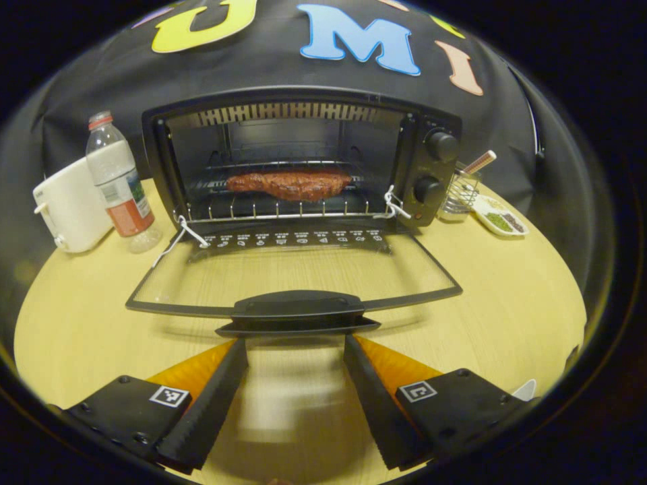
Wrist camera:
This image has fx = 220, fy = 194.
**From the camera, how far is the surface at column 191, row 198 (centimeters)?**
I'd say 23.6 centimeters.

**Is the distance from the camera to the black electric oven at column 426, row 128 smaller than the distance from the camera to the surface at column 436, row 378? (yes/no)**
no

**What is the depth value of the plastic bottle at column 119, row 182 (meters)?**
I'd say 0.160 meters.

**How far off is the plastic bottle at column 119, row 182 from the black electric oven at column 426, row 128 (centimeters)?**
Approximately 36.4 centimeters.

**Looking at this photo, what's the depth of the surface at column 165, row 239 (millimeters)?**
Depth: 262 millimeters.

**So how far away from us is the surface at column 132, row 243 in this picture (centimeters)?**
It's about 21.7 centimeters away.

